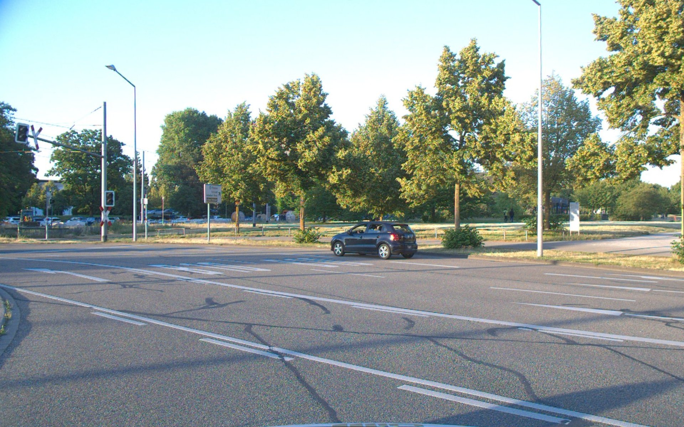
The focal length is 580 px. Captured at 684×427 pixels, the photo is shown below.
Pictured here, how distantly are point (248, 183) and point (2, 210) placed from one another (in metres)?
29.2

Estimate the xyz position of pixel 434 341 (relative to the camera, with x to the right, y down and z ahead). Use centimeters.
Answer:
(110, 157, 723)

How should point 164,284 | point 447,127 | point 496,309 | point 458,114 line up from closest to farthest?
point 496,309
point 164,284
point 458,114
point 447,127

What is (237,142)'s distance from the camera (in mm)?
44889

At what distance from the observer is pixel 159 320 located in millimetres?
8600

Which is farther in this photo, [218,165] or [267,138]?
[218,165]

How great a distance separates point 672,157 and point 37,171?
59.2 m

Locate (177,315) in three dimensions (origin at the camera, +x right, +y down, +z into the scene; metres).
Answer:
(-2.64, 1.56, 8.93)

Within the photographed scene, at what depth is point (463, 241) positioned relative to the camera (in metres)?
26.5

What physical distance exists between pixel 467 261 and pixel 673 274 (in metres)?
6.60

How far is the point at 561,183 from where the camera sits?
32909mm

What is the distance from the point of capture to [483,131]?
25323 millimetres

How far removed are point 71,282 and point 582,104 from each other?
2775 cm

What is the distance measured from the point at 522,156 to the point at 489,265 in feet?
24.7

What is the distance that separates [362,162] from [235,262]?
14.9 metres

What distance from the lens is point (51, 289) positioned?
11979mm

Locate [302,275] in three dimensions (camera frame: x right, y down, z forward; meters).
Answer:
(-1.21, 1.67, 15.38)

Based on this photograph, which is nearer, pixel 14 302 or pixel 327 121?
pixel 14 302

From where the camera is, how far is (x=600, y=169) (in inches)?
822

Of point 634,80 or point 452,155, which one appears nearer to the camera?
point 634,80

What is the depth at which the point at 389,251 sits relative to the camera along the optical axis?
22003 mm

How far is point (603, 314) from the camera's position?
9.53m

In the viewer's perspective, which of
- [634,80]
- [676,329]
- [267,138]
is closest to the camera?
[676,329]
